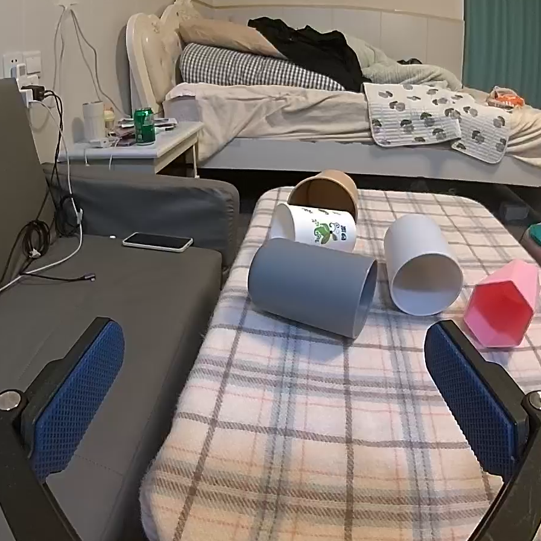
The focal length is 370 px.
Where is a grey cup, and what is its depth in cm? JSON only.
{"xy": [318, 287], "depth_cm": 29.1}
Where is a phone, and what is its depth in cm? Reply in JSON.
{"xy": [137, 240], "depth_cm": 86.9}
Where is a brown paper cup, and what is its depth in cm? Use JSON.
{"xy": [332, 189], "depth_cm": 45.3}
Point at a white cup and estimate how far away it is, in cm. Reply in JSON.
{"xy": [301, 224], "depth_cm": 38.4}
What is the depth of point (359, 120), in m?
1.501
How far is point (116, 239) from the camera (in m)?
0.886
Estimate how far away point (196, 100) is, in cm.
153.3
